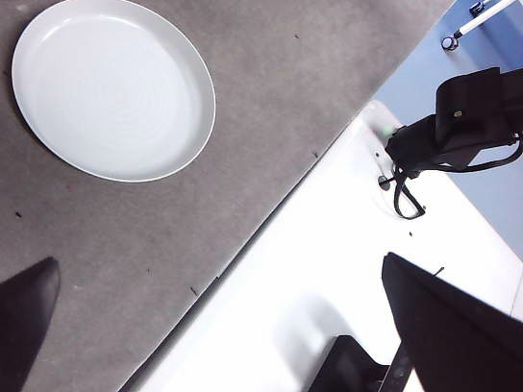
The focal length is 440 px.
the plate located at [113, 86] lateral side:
Left
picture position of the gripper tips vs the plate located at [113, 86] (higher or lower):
Lower
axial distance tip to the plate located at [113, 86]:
30.8 centimetres
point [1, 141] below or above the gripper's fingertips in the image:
Above
